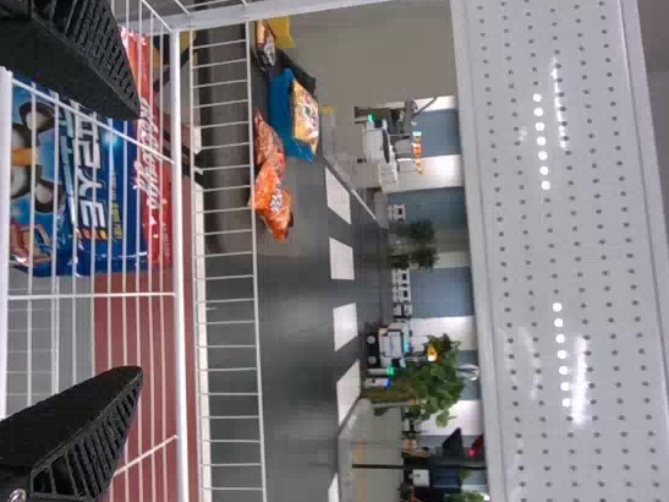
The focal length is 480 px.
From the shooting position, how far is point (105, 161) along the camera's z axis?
511 millimetres

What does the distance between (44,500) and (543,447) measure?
493 millimetres

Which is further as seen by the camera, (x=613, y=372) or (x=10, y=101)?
(x=613, y=372)

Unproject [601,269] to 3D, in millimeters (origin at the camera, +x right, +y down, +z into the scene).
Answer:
(271, 19, 488)

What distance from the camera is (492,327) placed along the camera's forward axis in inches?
19.87

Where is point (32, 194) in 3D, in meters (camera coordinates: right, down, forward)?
(-0.299, -0.057, 0.471)

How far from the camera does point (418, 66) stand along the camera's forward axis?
1969mm

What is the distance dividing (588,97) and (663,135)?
222.1cm

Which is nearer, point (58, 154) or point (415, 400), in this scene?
point (58, 154)

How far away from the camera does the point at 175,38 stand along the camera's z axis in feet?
1.97

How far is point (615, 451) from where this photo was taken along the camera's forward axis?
478 millimetres

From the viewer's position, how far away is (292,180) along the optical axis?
179.8 centimetres

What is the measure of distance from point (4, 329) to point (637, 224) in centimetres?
56.1

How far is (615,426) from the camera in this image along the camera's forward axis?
479 millimetres

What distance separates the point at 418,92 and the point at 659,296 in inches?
73.65

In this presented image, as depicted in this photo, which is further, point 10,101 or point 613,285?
point 613,285

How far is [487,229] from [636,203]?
148 millimetres

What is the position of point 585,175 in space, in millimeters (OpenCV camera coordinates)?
(259, -78, 495)

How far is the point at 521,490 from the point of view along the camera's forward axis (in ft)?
1.60

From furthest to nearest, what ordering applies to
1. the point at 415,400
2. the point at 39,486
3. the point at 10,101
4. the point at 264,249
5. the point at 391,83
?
the point at 415,400
the point at 391,83
the point at 264,249
the point at 10,101
the point at 39,486

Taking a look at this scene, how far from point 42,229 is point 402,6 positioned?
58.67 inches

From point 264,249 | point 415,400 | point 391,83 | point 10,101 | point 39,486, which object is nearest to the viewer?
point 39,486

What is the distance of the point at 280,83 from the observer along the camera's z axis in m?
1.54
